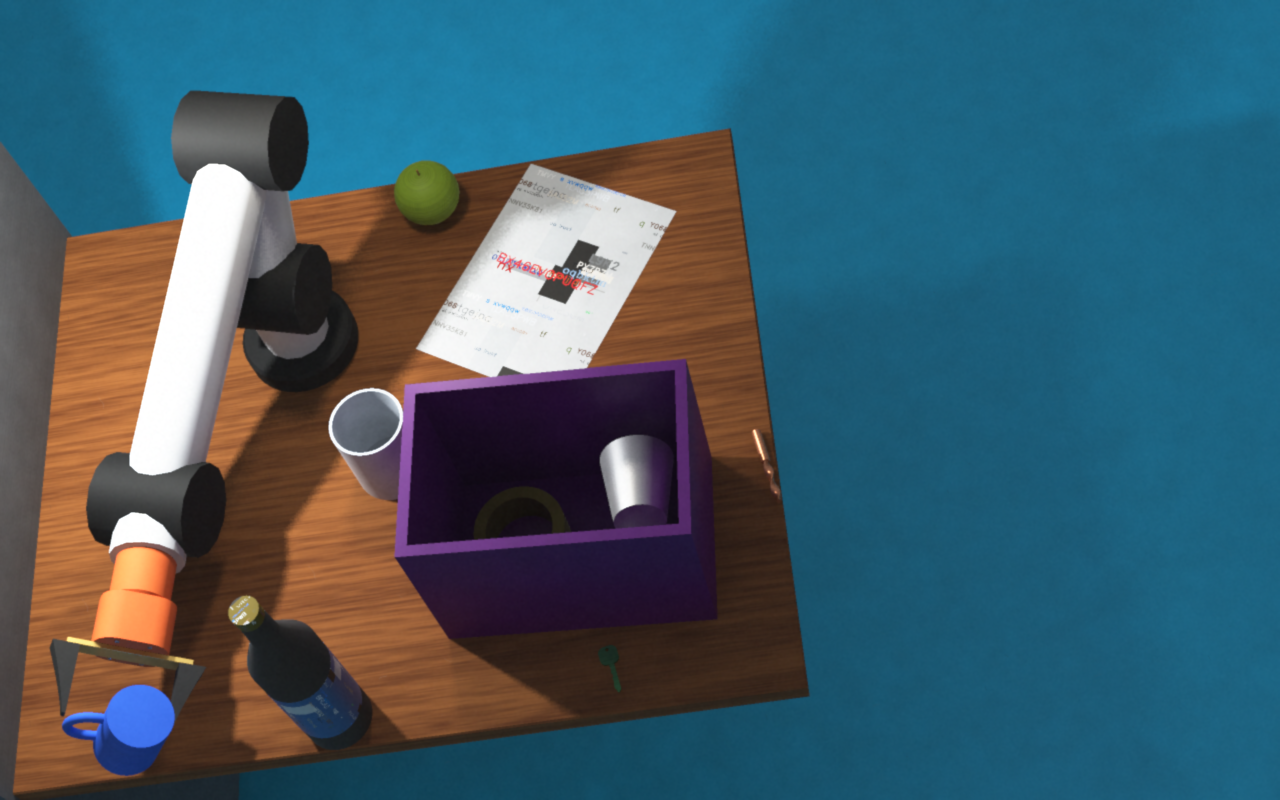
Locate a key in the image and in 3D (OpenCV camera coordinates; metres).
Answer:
[610, 660], at (-0.032, 0.282, 1.928)

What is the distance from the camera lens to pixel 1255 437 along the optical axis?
2695 mm

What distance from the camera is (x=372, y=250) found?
2.254m

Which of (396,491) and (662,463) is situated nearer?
(662,463)

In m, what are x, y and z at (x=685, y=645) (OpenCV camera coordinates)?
(0.049, 0.266, 1.926)

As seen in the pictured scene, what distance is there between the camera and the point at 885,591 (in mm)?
2666

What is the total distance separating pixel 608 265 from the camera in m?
2.186

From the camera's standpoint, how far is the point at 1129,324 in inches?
111.15

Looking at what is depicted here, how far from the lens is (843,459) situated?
2.785 meters

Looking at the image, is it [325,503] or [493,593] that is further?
[325,503]

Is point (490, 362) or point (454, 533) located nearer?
point (454, 533)

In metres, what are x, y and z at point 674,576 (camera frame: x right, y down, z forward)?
(0.036, 0.182, 1.834)

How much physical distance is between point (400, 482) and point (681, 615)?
341 millimetres

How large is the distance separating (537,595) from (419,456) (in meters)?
0.192

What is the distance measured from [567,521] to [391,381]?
30.2cm

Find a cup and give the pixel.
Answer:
(637, 480)

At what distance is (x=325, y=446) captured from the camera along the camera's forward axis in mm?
2122

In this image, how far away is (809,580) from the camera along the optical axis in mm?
2694

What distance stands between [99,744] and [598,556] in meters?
0.553
